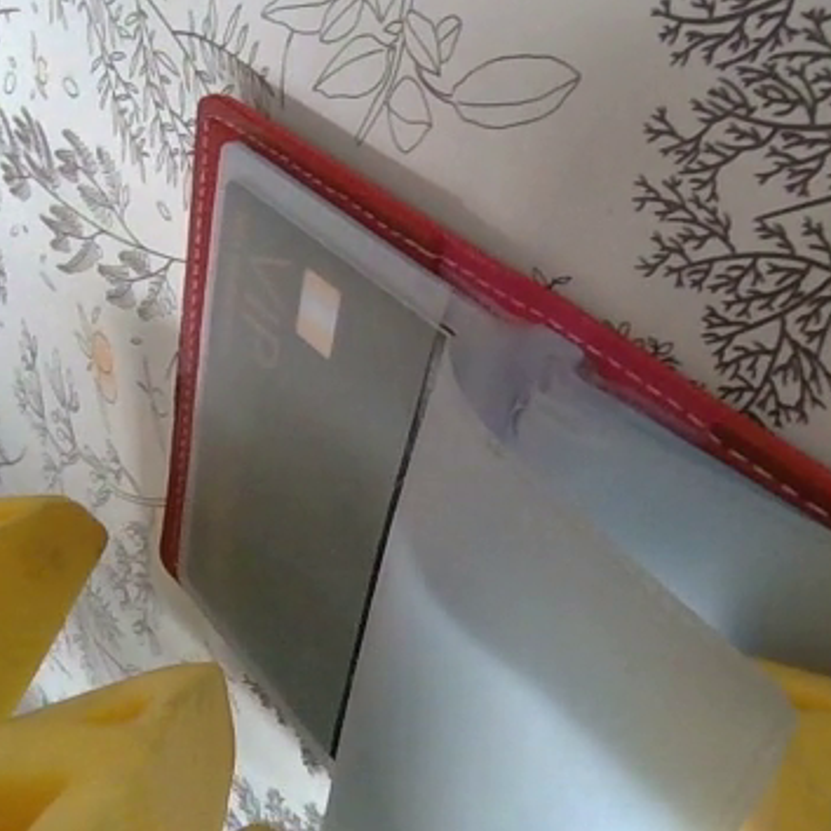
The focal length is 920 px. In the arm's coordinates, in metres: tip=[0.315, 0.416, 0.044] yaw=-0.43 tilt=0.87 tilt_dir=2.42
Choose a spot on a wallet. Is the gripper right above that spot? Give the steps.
Wallet: pixel (503, 562)
Going straight down, the gripper lands at: (558, 649)
Offset right in the picture ≈ -0.009 m
Offset up in the picture ≈ 0.007 m
Picture right, in the arm's axes = (cos(yaw), sin(yaw)) = (cos(-0.43), sin(-0.43)) = (0.909, -0.417)
Picture up, in the arm's axes = (-sin(yaw), cos(yaw)) = (0.417, 0.909)
Move = offset right · picture right + offset up · picture up = -0.009 · (0.909, -0.417) + 0.007 · (0.417, 0.909) = (-0.005, 0.010) m
Goal = tip + move = (0.315, 0.416) + (-0.005, 0.010) = (0.310, 0.426) m
Length of the move = √((-0.005)² + 0.010²) = 0.011 m
Lined up (within 0.02 m)? 0.011 < 0.02, so yes
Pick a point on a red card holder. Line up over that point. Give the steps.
Red card holder: pixel (627, 369)
Going straight down, the gripper lands at: (558, 649)
Offset right in the picture ≈ 0.001 m
Offset up in the picture ≈ 0.030 m
Picture right, in the arm's axes = (cos(yaw), sin(yaw)) = (cos(-0.43), sin(-0.43)) = (0.909, -0.417)
Picture up, in the arm's axes = (-sin(yaw), cos(yaw)) = (0.417, 0.909)
Move = offset right · picture right + offset up · picture up = 0.001 · (0.909, -0.417) + 0.030 · (0.417, 0.909) = (0.013, 0.027) m
Goal = tip + move = (0.315, 0.416) + (0.013, 0.027) = (0.328, 0.443) m
Length of the move = √(0.013² + 0.027²) = 0.030 m
Already lined up (within 0.02 m)? 0.030 ≥ 0.02, so no
